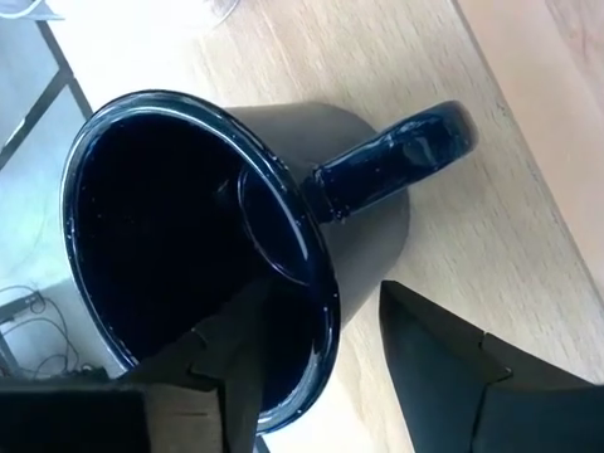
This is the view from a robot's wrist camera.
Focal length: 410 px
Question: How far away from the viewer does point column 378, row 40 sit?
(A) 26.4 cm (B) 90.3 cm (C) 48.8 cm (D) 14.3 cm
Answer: (D) 14.3 cm

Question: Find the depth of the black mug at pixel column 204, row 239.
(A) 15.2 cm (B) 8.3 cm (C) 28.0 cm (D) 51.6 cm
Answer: (A) 15.2 cm

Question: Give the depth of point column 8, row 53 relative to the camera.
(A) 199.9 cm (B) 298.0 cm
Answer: (A) 199.9 cm

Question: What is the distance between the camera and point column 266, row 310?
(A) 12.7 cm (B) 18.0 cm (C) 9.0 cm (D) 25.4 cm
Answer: (C) 9.0 cm

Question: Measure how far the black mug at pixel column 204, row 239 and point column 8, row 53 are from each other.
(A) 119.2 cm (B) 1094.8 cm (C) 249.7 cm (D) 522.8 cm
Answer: (C) 249.7 cm

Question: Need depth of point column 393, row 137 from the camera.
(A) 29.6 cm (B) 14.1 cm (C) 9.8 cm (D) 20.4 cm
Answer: (C) 9.8 cm

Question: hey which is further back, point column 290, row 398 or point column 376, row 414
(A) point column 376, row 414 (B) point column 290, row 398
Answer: (A) point column 376, row 414

